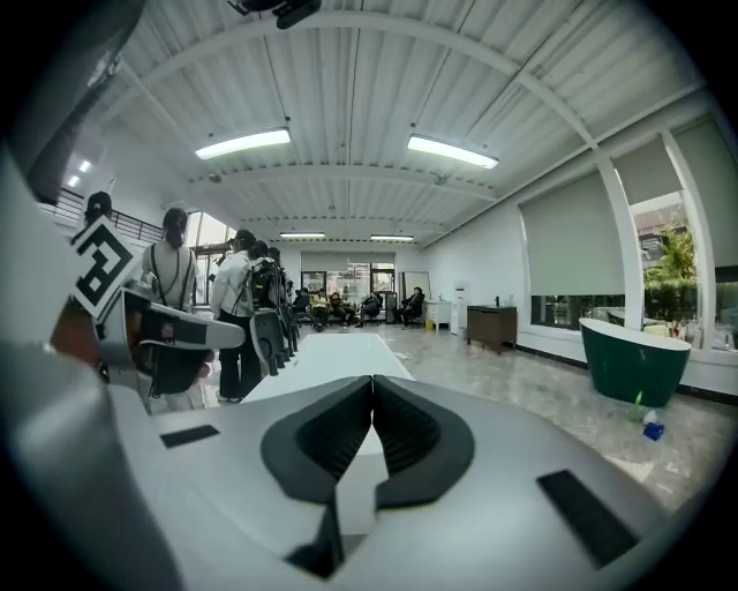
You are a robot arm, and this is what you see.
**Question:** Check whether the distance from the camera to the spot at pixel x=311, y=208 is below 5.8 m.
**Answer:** yes

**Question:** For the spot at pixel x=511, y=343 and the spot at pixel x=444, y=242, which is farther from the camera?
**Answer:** spot at pixel x=444, y=242

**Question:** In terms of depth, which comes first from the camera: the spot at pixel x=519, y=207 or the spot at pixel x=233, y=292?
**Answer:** spot at pixel x=233, y=292

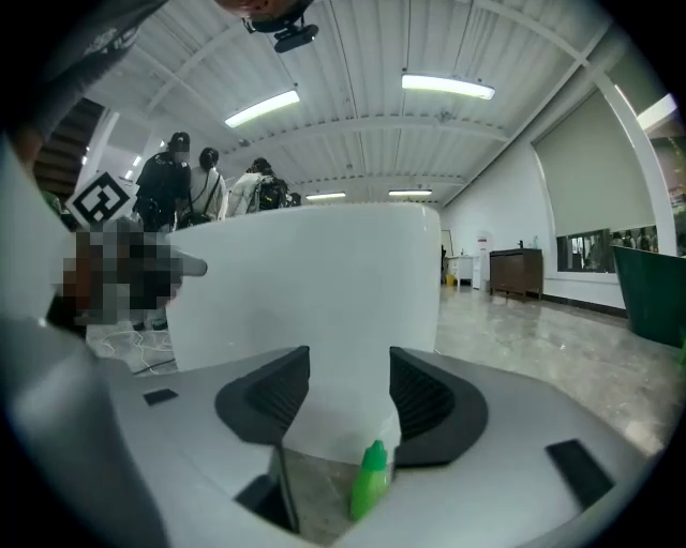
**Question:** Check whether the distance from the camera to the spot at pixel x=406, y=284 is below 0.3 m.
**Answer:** yes

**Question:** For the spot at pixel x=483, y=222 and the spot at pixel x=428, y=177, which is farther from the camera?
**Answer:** spot at pixel x=428, y=177

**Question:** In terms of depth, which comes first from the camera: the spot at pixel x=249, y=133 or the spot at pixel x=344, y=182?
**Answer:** spot at pixel x=249, y=133

